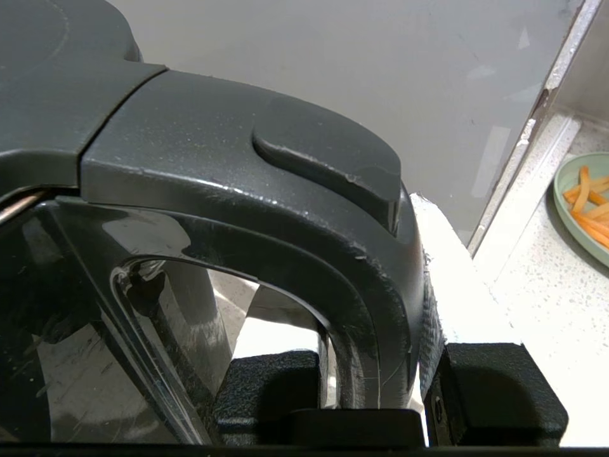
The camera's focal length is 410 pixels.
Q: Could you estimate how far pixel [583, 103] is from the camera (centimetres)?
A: approximately 45.9 centimetres
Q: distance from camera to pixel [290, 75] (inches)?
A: approximately 7.2 inches
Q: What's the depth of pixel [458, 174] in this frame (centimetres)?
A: approximately 15.7 centimetres
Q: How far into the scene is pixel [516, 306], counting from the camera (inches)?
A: approximately 12.9 inches
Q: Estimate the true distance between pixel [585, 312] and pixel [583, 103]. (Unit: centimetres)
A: approximately 27.0 centimetres
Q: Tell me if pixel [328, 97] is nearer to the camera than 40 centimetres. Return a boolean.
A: true
